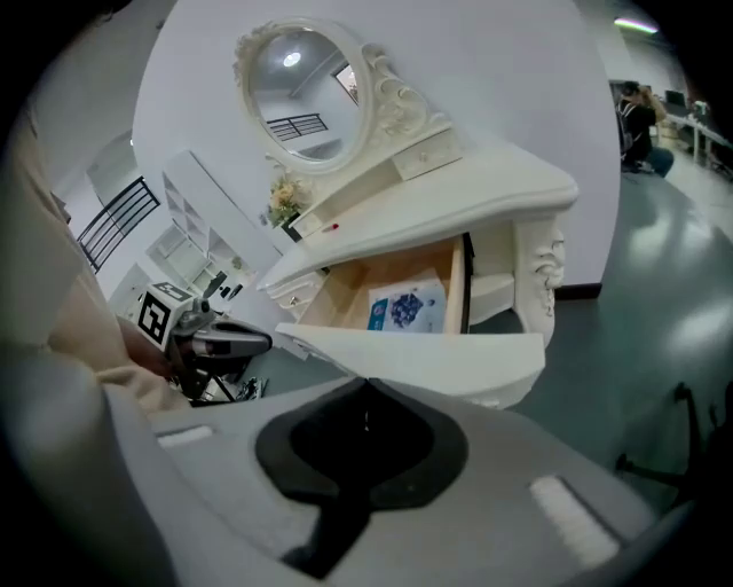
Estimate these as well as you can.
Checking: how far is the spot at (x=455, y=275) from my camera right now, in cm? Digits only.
20.0
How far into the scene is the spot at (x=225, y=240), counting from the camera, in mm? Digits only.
1021
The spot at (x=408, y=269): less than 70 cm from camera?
yes
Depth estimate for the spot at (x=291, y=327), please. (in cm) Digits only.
29.4
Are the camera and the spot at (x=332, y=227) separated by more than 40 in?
no
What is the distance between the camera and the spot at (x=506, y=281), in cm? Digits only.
25.1
